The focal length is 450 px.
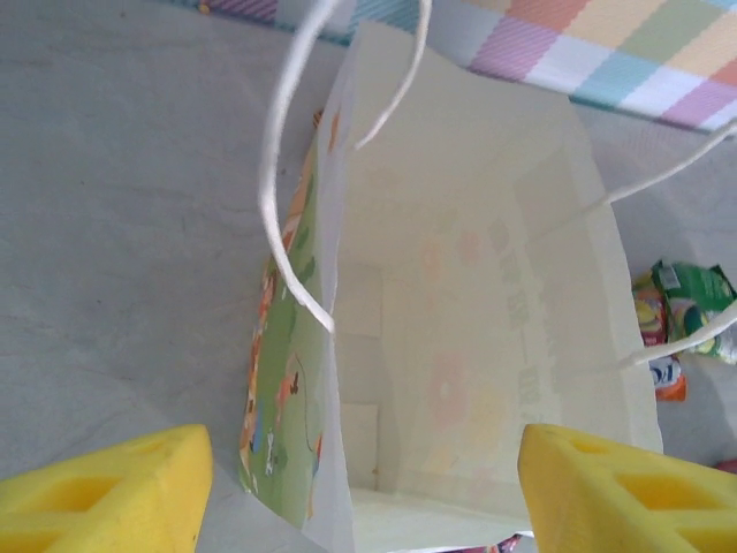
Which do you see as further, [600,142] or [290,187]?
[600,142]

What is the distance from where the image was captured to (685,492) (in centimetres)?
6.7

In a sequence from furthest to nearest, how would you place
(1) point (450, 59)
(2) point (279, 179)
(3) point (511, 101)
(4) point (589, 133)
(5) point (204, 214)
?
(4) point (589, 133)
(1) point (450, 59)
(2) point (279, 179)
(5) point (204, 214)
(3) point (511, 101)

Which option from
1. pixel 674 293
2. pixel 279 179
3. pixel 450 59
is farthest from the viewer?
pixel 450 59

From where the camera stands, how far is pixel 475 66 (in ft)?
2.01

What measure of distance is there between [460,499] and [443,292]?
14.1 centimetres

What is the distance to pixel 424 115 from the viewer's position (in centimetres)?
23.4

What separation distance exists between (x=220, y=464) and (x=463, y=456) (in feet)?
0.63

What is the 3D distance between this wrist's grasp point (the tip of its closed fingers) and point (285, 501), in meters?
0.14

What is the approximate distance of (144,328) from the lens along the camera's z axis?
37.0 centimetres

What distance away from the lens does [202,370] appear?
1.225ft

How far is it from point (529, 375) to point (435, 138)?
141 millimetres

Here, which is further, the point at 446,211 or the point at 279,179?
the point at 279,179

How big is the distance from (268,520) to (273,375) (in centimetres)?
16.1

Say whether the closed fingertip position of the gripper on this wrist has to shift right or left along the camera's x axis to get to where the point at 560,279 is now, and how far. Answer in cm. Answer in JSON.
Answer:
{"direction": "right", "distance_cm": 10.0}

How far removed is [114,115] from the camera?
0.42 metres

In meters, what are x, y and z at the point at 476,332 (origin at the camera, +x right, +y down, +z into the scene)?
(0.076, 0.036, 0.299)

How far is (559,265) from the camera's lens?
0.753 ft

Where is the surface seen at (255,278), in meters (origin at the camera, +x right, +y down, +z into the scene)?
(-0.098, 0.000, 0.415)

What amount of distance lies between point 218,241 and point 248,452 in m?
0.20

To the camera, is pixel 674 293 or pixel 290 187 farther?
pixel 674 293

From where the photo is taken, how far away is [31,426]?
12.72 inches

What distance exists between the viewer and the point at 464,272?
312 mm

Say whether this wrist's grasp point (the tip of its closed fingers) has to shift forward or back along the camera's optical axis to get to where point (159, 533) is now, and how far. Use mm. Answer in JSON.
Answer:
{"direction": "back", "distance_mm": 22}

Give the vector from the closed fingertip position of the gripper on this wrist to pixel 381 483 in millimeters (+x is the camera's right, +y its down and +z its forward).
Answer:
(16, 140, 292)

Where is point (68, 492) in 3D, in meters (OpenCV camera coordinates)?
(-0.046, 0.034, 0.070)

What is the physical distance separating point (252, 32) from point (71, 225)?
0.29 m
